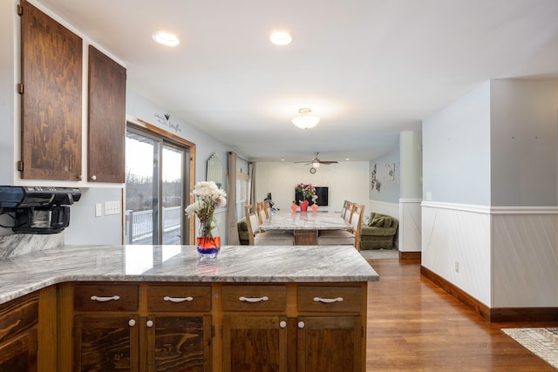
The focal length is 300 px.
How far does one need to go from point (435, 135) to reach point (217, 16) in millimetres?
3328

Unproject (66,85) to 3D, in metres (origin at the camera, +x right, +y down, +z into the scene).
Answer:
(-1.21, -0.57, 1.71)

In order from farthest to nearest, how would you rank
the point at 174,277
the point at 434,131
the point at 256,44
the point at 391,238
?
the point at 391,238 > the point at 434,131 > the point at 256,44 > the point at 174,277

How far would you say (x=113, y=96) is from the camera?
212 cm

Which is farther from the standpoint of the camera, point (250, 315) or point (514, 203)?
point (514, 203)

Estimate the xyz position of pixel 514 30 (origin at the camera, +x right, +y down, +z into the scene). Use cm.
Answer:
(148, -98, 189)

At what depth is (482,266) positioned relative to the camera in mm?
2951

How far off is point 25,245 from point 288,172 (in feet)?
30.1

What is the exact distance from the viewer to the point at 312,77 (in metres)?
2.65

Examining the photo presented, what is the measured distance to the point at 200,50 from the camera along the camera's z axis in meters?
2.20

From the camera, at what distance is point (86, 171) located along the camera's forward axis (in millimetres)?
1884

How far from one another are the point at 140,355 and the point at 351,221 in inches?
136

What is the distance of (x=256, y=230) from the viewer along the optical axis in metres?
3.88

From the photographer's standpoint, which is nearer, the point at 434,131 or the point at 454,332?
the point at 454,332

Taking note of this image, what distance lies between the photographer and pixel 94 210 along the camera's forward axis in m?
2.46

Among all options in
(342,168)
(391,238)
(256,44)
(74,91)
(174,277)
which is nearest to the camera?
(174,277)

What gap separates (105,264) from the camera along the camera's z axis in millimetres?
1660

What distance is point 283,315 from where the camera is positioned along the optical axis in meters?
1.48

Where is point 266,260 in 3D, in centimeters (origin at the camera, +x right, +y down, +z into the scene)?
(-7, 44, 177)

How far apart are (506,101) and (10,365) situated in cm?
393

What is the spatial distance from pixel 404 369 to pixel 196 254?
1.64m

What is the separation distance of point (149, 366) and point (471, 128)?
3.48 meters

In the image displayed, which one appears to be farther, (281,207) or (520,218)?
(281,207)
